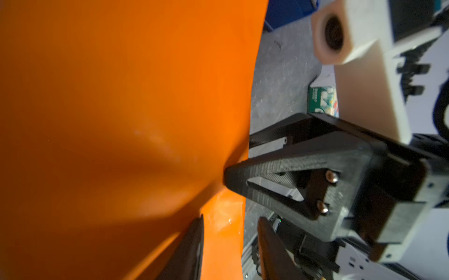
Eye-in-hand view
Need depth of the colourful patterned packet near (323, 99) from the camera. (in cm) Answer in a sentence.
The camera sees the colourful patterned packet near (323, 99) at a depth of 38.3 centimeters.
What distance separates the spot at pixel (95, 34) from the camera in cm? Answer in a sentence.
In camera coordinates, the spot at pixel (95, 34) has a depth of 4.6 centimeters.
When you look at this photo, can you tell me which of the two, the spot at pixel (399, 44) or the spot at pixel (234, 201), is positioned farther away from the camera that took it? Answer in a sentence.
When the spot at pixel (399, 44) and the spot at pixel (234, 201) are compared by camera distance, the farther is the spot at pixel (234, 201).
Guess how far the spot at pixel (414, 178) is from the lens. (in cm) Answer in a sentence.
The range from the camera to the spot at pixel (414, 178) is 7.5 centimeters.
Give me the depth of the spot at pixel (240, 184). (in cm) Answer in a sentence.
The camera is separated from the spot at pixel (240, 184) by 10.5 centimeters.
Find the depth of the spot at pixel (169, 49). (in cm) Answer in a sentence.
The camera sees the spot at pixel (169, 49) at a depth of 5.4 centimeters.
What's the depth of the spot at pixel (372, 269) in this frame in cm? Answer in a sentence.
As far as I can tell, the spot at pixel (372, 269) is 27.6 centimeters from the camera.
